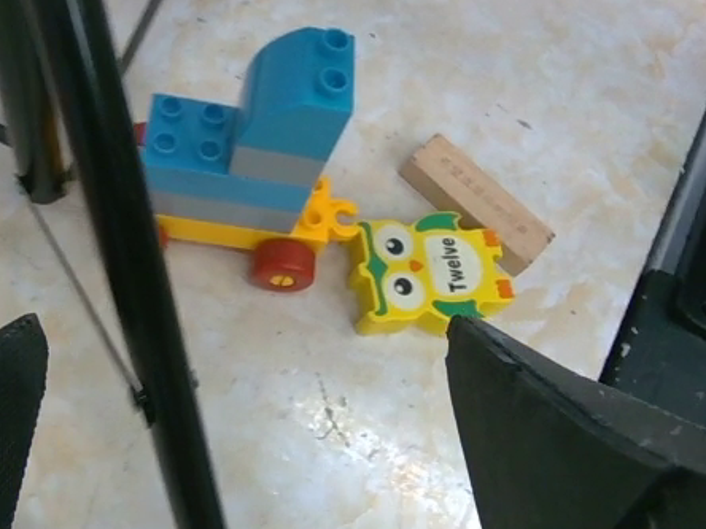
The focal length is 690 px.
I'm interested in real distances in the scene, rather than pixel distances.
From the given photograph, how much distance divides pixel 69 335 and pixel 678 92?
368 mm

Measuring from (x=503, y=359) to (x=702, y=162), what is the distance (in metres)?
0.336

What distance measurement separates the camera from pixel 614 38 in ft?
1.428

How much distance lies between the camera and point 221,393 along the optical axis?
27.8cm

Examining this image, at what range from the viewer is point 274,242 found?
0.289 m

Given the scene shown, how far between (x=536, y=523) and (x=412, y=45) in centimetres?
32.2

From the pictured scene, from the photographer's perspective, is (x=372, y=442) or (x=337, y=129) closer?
(x=337, y=129)

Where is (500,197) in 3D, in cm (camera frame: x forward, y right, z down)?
(34.1, 6.8, -3.2)

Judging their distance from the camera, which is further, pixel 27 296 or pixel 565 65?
pixel 565 65

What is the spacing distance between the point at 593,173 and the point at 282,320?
0.193 meters

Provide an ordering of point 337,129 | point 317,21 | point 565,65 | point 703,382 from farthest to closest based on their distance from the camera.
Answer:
point 565,65 → point 317,21 → point 703,382 → point 337,129

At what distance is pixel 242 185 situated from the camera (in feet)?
0.826

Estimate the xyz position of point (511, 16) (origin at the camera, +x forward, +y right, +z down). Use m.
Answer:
(0.419, 0.092, -0.147)

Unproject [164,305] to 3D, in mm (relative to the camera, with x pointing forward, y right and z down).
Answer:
(136, -39, 8)

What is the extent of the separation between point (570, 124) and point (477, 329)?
0.286 metres

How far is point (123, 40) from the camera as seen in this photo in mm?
334

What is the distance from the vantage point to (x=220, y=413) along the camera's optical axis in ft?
0.901

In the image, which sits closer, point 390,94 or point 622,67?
point 390,94

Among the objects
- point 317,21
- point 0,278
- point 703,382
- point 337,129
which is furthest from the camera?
point 317,21

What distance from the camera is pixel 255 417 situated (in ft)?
0.914

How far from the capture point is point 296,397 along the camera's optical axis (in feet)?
0.942

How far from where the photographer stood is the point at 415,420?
11.76 inches

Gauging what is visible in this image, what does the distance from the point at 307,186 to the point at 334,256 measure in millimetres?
71
